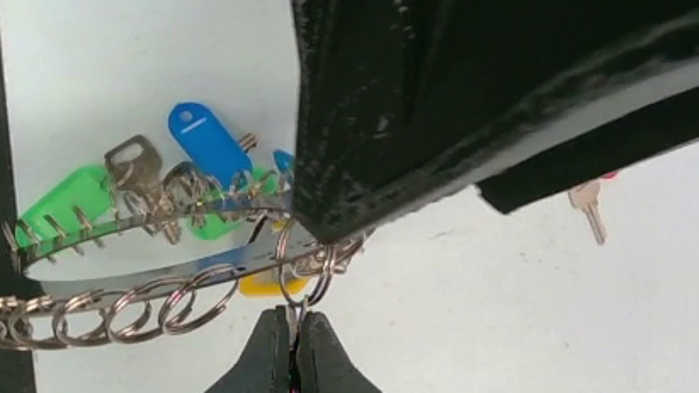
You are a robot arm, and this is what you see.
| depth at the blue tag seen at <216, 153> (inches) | 11.9 |
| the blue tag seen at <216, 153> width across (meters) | 0.020 |
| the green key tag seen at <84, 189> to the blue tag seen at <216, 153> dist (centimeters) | 6.0 |
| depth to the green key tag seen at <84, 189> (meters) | 0.288 |
